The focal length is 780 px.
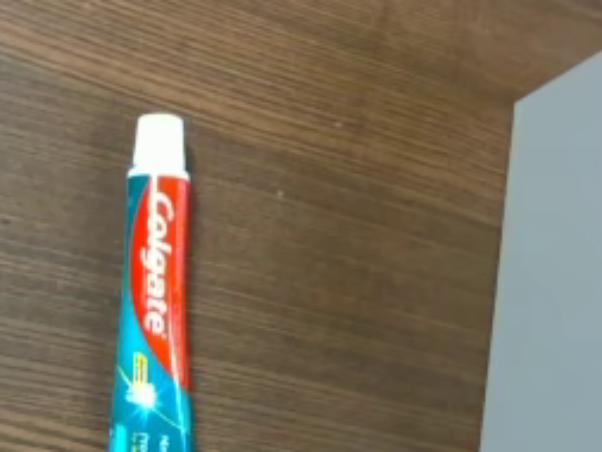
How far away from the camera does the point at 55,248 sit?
0.859ft

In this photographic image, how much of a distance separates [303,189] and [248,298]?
0.05 metres

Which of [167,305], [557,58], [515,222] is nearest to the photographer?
[167,305]

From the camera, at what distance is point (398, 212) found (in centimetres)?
30.9

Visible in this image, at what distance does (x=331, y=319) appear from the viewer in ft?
0.95

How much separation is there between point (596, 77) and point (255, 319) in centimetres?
15.0

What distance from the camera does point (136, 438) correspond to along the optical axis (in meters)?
0.25

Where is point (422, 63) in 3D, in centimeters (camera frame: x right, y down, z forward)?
(4.8, -6.5, 32.8)

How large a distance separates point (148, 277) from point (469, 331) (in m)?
0.13

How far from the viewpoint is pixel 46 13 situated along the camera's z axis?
0.28 m

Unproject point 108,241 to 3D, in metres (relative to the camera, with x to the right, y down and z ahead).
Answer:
(-0.068, 0.005, 0.268)

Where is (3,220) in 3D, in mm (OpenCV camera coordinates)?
(-102, -2, 258)

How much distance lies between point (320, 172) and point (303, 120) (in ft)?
0.07

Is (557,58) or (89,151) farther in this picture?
(557,58)

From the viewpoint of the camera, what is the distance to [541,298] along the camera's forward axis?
286 millimetres

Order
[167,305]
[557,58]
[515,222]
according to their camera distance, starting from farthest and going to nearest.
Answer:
1. [557,58]
2. [515,222]
3. [167,305]

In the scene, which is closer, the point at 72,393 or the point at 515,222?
the point at 72,393

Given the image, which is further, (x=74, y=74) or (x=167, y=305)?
(x=74, y=74)

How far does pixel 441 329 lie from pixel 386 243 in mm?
40

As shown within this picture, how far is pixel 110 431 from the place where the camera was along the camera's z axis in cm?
25.4

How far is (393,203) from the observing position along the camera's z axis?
1.016 feet

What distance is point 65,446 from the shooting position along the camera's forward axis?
24.9 centimetres
